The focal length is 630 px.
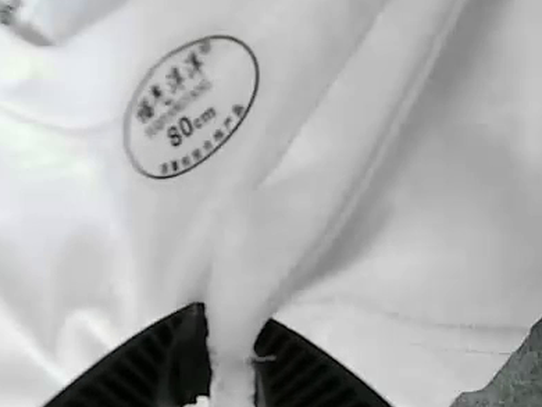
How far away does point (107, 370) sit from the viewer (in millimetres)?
104

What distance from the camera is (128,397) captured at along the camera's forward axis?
0.324 ft

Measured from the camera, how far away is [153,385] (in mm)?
103

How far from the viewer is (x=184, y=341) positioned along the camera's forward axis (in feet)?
0.376

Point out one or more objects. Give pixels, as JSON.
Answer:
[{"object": "white shirt", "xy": [377, 88]}]

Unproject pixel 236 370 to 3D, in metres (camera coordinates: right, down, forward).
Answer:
(-0.007, 0.033, 0.124)

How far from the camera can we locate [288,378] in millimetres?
105

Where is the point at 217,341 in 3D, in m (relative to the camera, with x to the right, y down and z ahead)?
(-0.011, 0.028, 0.127)

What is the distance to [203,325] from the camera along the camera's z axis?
125 mm

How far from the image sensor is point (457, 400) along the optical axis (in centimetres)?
19.5

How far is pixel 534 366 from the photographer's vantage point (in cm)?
19.0

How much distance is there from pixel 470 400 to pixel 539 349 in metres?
0.026
